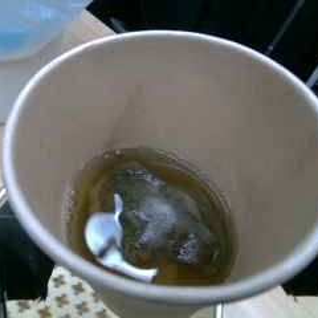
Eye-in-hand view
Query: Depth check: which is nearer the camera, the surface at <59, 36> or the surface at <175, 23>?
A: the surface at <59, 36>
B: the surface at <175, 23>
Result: A
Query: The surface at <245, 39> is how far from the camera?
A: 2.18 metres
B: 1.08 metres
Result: A
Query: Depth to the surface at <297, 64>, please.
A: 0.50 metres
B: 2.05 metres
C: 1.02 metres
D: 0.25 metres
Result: B
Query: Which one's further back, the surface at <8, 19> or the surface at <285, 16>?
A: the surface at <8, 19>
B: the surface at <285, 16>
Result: B
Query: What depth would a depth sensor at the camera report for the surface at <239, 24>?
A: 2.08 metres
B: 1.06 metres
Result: A
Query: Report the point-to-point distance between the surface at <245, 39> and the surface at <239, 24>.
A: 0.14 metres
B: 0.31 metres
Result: A
